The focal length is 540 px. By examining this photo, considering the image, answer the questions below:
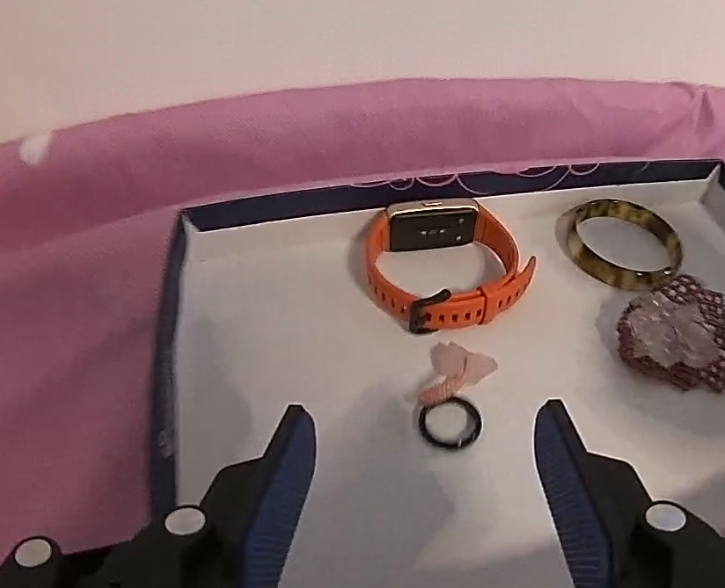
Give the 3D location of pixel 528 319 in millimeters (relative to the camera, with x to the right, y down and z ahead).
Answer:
(69, 11, 218)

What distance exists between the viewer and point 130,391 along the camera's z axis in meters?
0.20

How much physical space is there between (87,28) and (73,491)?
0.23m

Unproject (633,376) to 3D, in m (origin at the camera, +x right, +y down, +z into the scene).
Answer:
(0.108, 0.034, 0.196)

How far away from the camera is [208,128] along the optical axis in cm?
28.0

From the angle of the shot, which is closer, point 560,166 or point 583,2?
point 560,166

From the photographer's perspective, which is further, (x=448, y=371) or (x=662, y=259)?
(x=662, y=259)

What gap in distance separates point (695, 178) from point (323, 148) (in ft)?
0.70

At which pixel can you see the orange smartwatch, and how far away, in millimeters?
(444, 265), 242 millimeters

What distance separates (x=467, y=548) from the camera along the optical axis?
15.5cm

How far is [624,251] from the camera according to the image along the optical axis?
0.25 meters

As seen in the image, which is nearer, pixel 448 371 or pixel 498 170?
pixel 448 371

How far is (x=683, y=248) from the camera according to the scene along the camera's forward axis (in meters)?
0.25

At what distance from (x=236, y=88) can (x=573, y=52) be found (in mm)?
205

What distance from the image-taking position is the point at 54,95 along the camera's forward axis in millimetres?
264

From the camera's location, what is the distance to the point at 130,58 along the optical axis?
10.25 inches

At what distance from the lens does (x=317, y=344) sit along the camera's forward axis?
212 millimetres

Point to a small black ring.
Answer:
[451,423]

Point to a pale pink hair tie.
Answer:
(455, 373)

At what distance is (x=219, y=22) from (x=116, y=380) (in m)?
0.19

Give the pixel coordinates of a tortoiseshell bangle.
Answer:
(620, 244)
